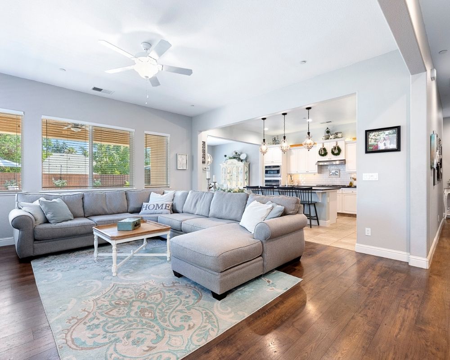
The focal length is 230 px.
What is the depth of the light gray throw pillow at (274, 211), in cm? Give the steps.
Edge pixels: (264, 220), (283, 206)
Real span ≈ 29.6 cm
Span in pixels = √((283 − 264)² + (220 − 206)²) = 24 px
Depth = focal length × real span / span in pixels = 230 × 29.6 / 24 = 283.7 cm
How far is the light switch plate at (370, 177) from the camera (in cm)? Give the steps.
Edge pixels: (362, 176), (378, 176)
Real span ≈ 23.5 cm
Span in pixels = 378 − 362 = 16 px
Depth = focal length × real span / span in pixels = 230 × 23.5 / 16 = 337.8 cm
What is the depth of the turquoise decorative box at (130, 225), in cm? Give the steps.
Edge pixels: (116, 224), (140, 224)
Real span ≈ 30.7 cm
Span in pixels = 140 − 116 = 24 px
Depth = focal length × real span / span in pixels = 230 × 30.7 / 24 = 294.2 cm
